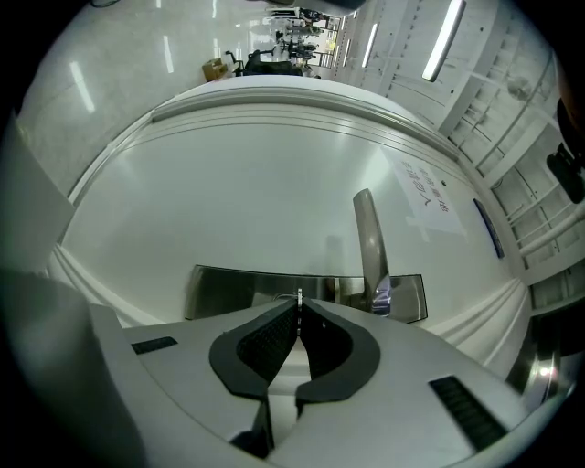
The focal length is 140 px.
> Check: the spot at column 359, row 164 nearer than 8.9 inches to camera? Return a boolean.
false
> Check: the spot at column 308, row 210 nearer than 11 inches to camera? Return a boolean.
true
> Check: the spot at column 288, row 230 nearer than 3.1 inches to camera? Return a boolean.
false
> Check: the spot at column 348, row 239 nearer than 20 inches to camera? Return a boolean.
true
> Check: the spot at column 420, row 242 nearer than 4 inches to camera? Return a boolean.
false
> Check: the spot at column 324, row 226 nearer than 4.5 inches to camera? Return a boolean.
false
